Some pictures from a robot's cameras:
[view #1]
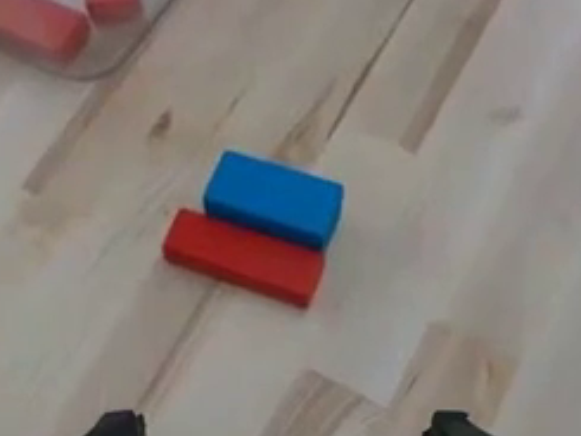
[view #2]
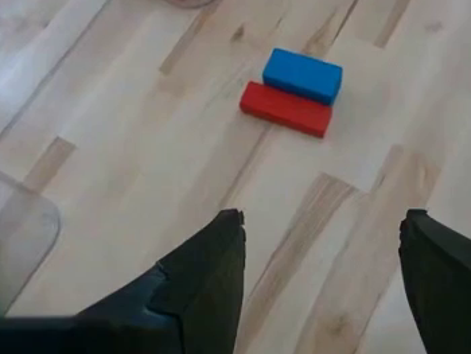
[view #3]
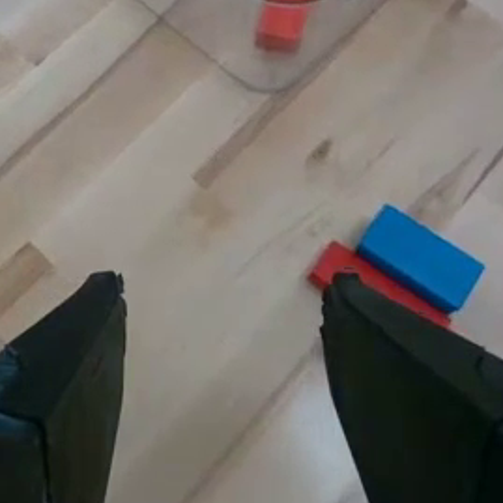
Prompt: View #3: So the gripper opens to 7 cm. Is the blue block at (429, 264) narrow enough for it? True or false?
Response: True

